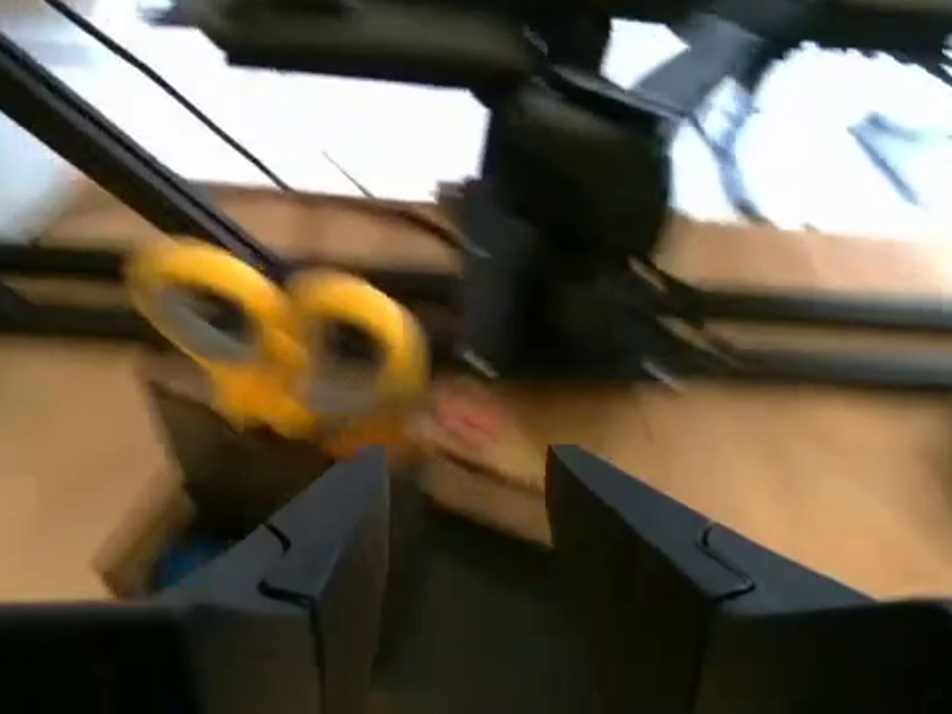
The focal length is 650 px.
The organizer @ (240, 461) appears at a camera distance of 25 cm.
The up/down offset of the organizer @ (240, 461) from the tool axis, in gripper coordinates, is 7 cm down.
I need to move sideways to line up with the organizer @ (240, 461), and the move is 8 cm to the left.
